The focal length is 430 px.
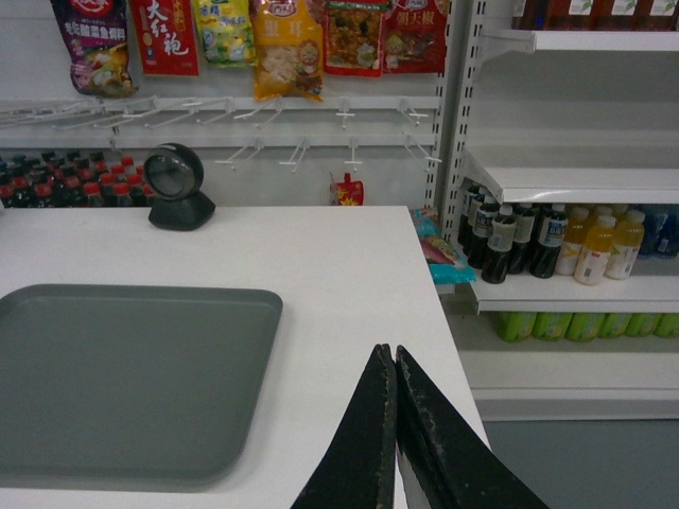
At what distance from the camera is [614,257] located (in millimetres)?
1066

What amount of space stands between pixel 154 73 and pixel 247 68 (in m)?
0.223

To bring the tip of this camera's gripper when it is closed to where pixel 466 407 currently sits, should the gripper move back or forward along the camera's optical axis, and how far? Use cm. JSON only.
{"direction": "forward", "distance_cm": 29.0}

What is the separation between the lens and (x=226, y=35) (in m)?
0.975

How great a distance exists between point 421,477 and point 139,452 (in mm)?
347

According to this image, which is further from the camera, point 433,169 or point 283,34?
point 433,169

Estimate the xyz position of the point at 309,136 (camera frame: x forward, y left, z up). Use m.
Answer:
(1.140, 0.104, 0.340)

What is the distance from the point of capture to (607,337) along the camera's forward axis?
4.232 feet

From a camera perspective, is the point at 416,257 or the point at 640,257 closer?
the point at 416,257

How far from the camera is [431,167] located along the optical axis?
120.5 centimetres

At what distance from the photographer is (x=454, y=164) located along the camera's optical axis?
3.920ft

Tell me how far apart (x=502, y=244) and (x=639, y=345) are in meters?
0.625

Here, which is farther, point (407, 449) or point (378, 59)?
point (378, 59)

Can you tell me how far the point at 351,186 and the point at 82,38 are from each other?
71.9cm

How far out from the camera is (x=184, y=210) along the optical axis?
683 mm

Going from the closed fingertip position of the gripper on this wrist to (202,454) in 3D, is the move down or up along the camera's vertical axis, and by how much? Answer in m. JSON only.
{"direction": "down", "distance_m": 0.134}

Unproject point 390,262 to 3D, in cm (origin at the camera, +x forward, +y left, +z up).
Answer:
(61.7, -6.2, 0.0)

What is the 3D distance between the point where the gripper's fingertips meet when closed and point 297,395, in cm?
32.2

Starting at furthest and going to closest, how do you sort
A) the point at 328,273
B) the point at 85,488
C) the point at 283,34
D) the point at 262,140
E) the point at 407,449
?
the point at 262,140 > the point at 283,34 > the point at 328,273 > the point at 85,488 > the point at 407,449

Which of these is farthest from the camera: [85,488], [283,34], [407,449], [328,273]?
[283,34]

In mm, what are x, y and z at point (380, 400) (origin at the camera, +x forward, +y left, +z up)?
(79, -6, -26)

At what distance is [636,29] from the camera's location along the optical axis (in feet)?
2.774

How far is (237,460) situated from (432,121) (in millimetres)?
1019

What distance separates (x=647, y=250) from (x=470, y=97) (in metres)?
0.667

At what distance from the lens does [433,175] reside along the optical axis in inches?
47.96

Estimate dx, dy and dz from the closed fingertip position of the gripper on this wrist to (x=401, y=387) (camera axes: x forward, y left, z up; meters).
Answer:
(-0.016, -0.002, -0.002)

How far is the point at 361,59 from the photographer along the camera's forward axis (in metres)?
1.022
